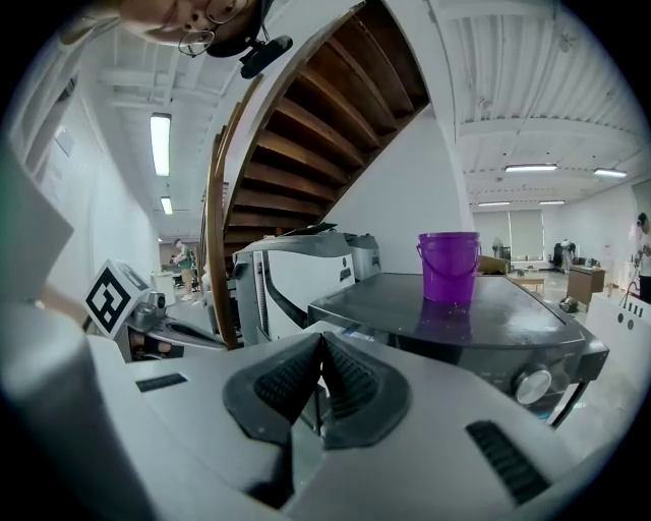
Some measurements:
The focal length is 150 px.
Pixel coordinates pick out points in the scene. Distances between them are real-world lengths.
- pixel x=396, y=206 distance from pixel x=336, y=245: 42.8 in
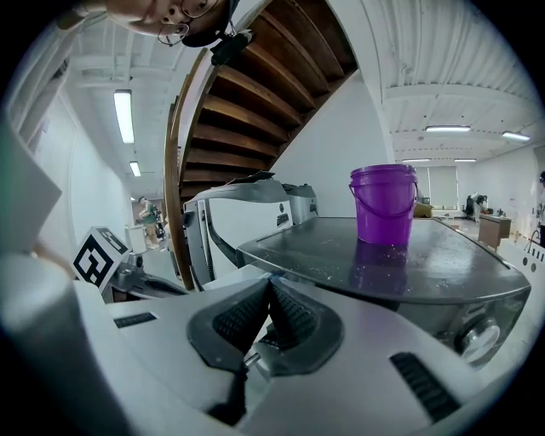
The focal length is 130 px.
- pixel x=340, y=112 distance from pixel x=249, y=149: 46.1 in
